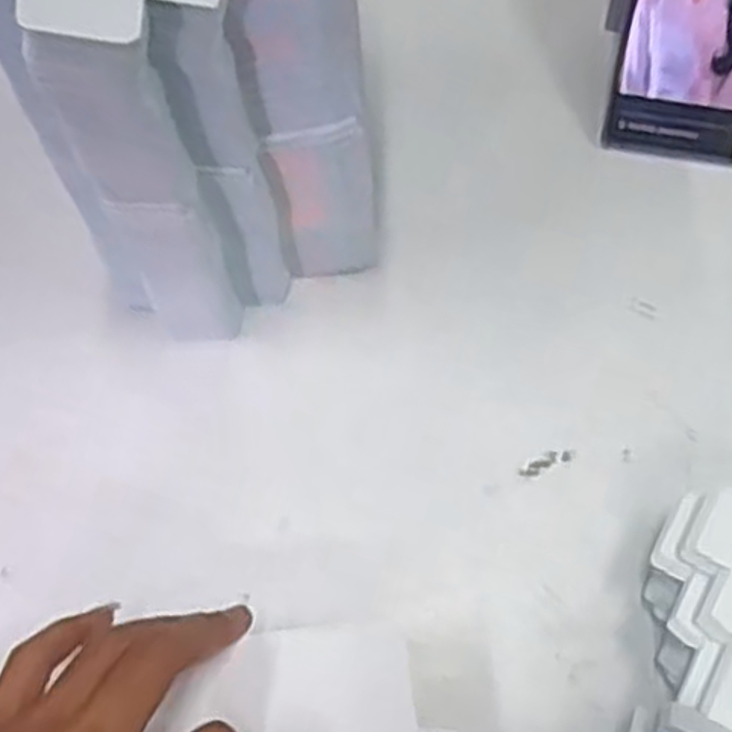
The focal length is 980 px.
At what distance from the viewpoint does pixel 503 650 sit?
41.8cm

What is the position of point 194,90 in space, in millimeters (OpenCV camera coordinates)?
(-58, -94, 362)

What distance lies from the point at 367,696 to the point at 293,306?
0.674 ft

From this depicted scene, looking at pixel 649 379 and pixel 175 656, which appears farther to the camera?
pixel 649 379

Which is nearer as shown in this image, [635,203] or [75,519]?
[75,519]

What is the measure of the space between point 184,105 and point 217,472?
0.17 m

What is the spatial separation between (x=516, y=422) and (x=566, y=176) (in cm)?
14.3

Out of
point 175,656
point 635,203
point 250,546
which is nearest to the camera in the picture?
point 175,656

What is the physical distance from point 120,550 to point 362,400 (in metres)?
0.13

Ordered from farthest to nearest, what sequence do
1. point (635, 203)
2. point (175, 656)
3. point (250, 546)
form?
point (635, 203) > point (250, 546) > point (175, 656)

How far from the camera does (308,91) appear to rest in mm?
393

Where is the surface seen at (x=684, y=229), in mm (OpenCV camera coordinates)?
(165, -70, 503)

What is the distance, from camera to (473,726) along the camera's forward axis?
404mm

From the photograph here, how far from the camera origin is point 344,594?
433mm

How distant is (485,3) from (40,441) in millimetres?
342

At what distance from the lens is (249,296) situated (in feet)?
1.61

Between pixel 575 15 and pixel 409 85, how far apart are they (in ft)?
0.35

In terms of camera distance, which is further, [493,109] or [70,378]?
[493,109]

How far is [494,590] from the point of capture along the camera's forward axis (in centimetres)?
42.9

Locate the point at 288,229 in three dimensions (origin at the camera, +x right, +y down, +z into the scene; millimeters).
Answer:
(-35, -62, 474)

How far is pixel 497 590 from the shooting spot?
0.43 m

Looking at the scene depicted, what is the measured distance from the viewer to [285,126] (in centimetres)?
41.3

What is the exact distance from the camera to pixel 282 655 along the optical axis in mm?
373
